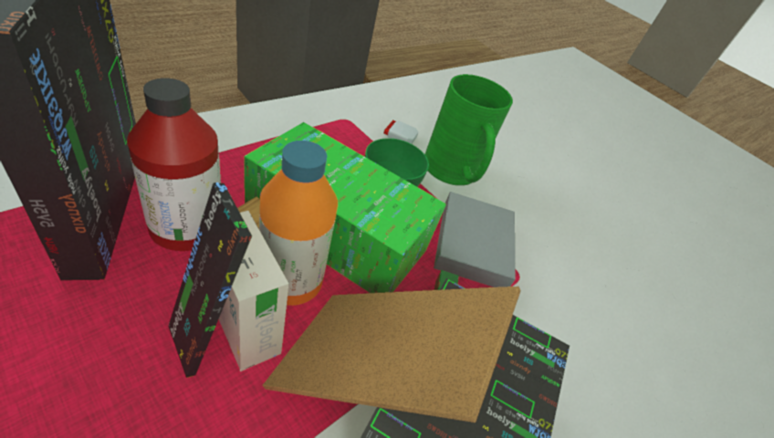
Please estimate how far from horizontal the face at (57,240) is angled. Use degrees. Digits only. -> 90
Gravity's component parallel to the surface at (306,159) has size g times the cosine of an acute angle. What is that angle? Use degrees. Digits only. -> 90
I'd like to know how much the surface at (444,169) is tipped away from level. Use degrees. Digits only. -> 90
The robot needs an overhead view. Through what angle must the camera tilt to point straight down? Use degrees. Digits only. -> 46
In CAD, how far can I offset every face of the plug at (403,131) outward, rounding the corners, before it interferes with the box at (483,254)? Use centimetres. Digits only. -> 11.2
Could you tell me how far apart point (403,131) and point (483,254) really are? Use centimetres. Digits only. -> 22.0
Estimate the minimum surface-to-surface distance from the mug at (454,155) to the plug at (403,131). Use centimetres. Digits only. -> 2.2
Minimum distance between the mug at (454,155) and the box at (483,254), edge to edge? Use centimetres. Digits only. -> 2.0
